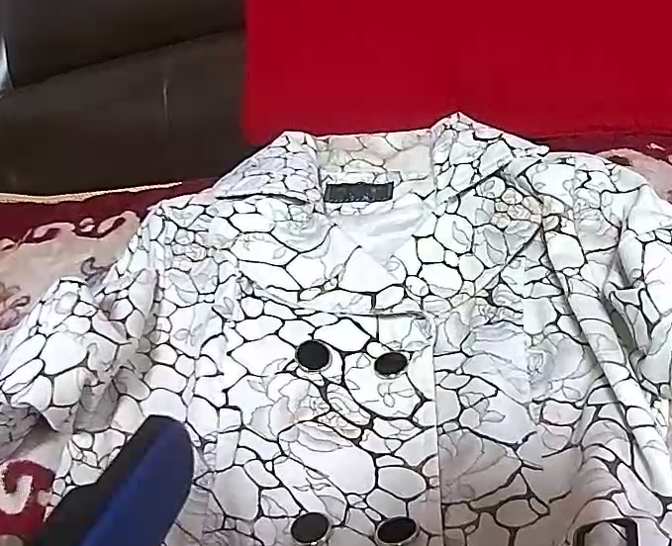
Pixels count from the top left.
Comparing the spot at pixel 627,303 and the spot at pixel 52,91, the more distant object is the spot at pixel 52,91.
The depth of the spot at pixel 182,294 is four hundred eighty-four millimetres.
Looking through the camera, the spot at pixel 57,527 is about eighty-two millimetres away.
Of the spot at pixel 134,164 and the spot at pixel 324,147, the one with the larger depth is the spot at pixel 134,164.
In camera coordinates, the spot at pixel 445,298 has a depth of four hundred thirty-seven millimetres.
